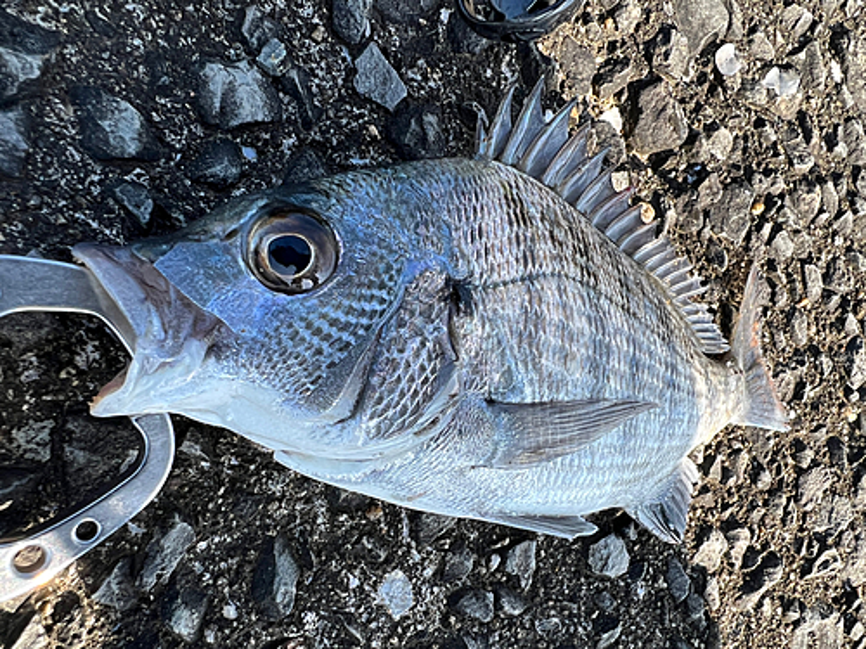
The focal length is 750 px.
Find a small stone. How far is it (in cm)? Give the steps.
Location: (111, 127)
Edge pixels: (70, 94), (156, 158)
Size in pixels = √((156 - 70)² + (158 - 94)²) = 107 px
Actual size ≈ 3.5 cm
Distance = focal length · actual size / size in pixels = 750 · 3.5 / 107 = 24.5 cm
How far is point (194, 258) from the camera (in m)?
0.19
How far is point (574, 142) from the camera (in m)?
0.27
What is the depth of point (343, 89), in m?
0.29
